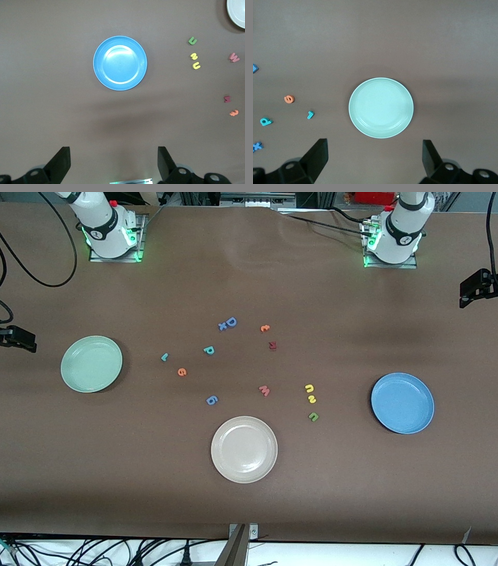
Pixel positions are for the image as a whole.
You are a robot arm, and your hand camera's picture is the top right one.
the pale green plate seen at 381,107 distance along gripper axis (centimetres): 34.8
